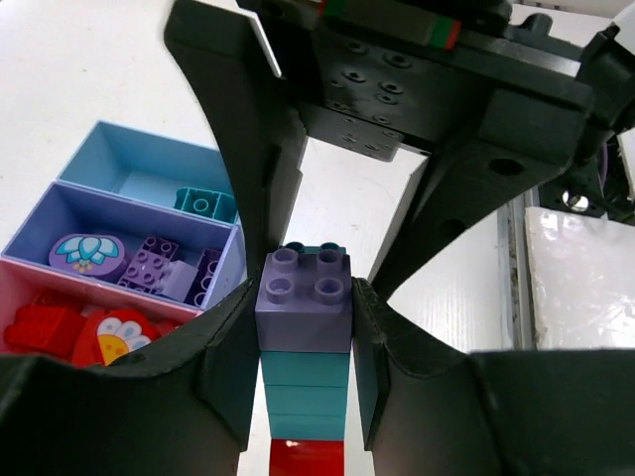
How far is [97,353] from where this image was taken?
0.282 meters

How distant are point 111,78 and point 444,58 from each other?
524 mm

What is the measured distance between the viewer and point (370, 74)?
0.100m

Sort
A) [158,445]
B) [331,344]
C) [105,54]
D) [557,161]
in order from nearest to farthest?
[158,445], [557,161], [331,344], [105,54]

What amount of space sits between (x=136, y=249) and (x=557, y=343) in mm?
412

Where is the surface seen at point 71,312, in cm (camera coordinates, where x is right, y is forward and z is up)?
(-19.4, 30.1, -5.4)

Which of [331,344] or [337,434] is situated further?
[337,434]

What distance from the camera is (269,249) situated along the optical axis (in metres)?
0.153

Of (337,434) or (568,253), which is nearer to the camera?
(337,434)

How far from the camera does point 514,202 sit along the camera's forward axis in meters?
0.443

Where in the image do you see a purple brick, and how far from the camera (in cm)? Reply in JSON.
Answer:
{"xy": [303, 298], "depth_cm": 12.6}

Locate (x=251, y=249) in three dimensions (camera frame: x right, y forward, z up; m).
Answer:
(-0.027, 0.150, -0.002)

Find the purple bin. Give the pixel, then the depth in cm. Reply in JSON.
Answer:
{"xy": [40, 233], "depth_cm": 32.2}

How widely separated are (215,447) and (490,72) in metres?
0.099

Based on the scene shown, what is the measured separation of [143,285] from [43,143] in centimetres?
23.5

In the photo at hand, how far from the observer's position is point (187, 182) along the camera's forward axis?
16.30 inches

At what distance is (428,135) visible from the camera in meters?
0.128

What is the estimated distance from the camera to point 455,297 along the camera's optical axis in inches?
15.04

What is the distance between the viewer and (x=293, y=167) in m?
0.153
